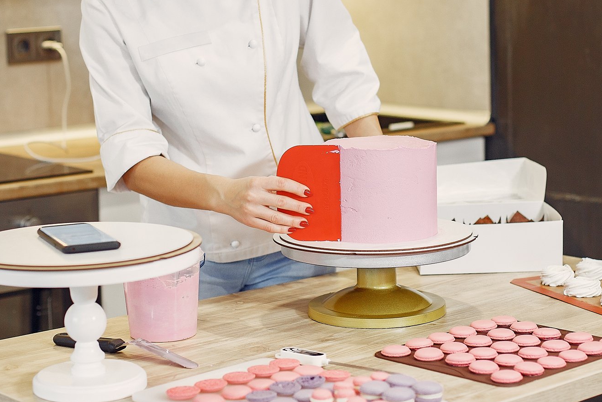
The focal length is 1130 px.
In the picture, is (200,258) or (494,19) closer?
(200,258)

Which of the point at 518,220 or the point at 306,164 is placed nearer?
the point at 306,164

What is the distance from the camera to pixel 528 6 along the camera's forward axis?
2.93 meters

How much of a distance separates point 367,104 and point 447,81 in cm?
131

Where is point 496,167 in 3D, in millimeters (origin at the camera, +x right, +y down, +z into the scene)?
(364, -62, 2105)

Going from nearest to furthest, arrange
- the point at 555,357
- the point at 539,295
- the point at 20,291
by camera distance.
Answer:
the point at 555,357 → the point at 539,295 → the point at 20,291

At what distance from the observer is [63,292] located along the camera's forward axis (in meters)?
2.51

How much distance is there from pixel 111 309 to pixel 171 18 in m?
0.95

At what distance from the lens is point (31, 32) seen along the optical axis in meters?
2.93

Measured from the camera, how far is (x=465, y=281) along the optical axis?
1752mm

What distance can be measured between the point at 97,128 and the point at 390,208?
1.77 ft

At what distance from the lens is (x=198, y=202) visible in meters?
1.64

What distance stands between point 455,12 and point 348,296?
169cm

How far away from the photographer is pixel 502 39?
3.02 metres

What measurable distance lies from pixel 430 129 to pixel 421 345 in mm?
1595

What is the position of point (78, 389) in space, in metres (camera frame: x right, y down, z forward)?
(-0.25, 0.21, 1.29)

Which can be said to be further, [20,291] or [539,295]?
[20,291]

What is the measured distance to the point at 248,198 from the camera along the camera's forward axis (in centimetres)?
151

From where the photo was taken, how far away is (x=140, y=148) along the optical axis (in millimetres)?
1705

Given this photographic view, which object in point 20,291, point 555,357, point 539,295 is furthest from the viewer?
point 20,291

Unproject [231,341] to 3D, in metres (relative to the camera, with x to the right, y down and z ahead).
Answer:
(-0.09, 0.18, 1.49)

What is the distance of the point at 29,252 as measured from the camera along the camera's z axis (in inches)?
50.8

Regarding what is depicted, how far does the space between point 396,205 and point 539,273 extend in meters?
0.42
